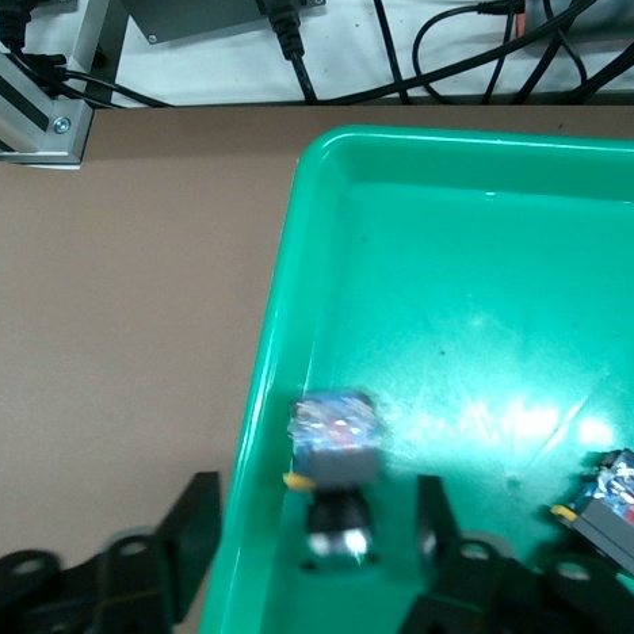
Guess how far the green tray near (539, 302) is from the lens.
~263 mm
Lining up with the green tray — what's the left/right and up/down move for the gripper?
104 mm to the right, then 52 mm up
